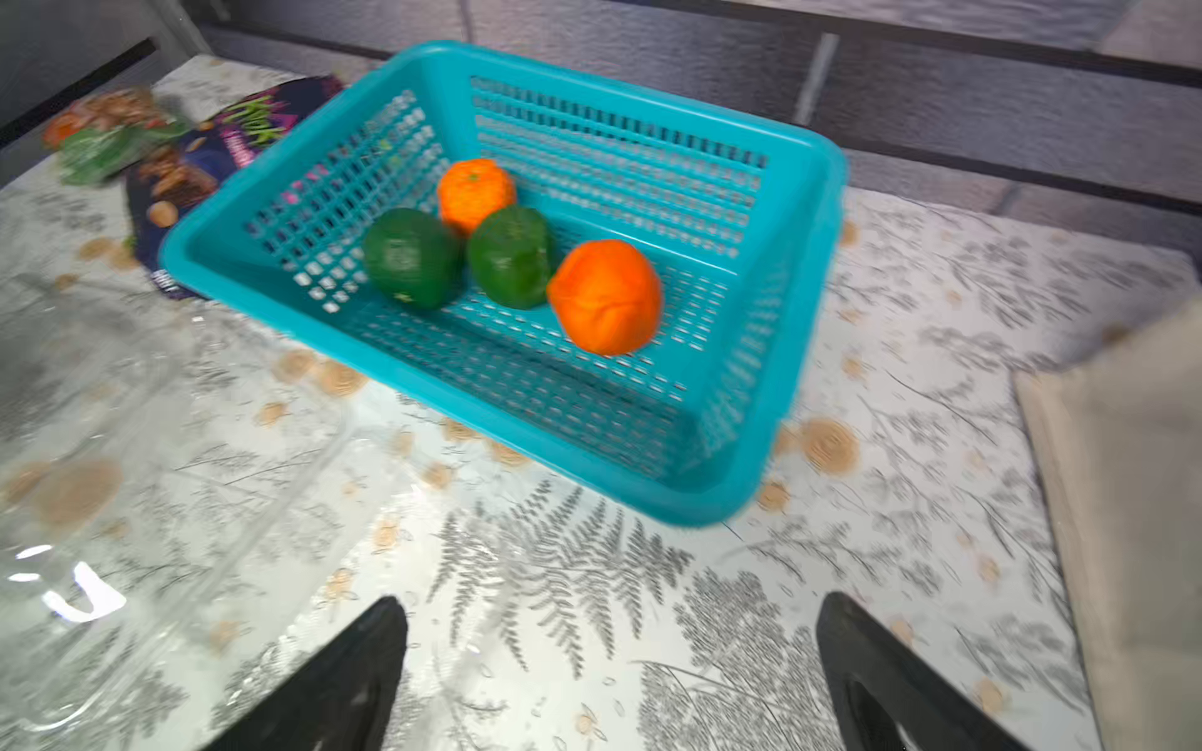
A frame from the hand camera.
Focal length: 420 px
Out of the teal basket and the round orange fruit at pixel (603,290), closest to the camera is the round orange fruit.
